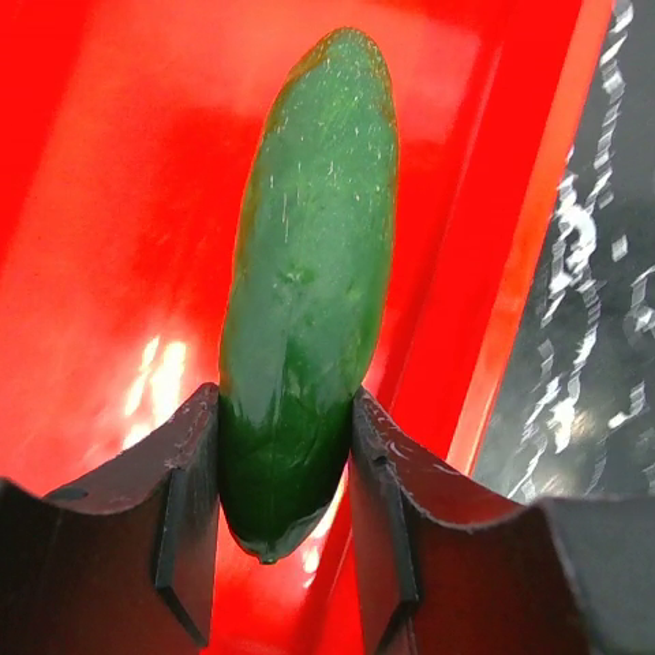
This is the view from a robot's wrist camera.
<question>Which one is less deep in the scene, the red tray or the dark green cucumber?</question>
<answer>dark green cucumber</answer>
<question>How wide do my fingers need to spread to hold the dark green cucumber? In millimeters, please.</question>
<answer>36</answer>
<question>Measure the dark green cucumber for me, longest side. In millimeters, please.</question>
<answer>140</answer>
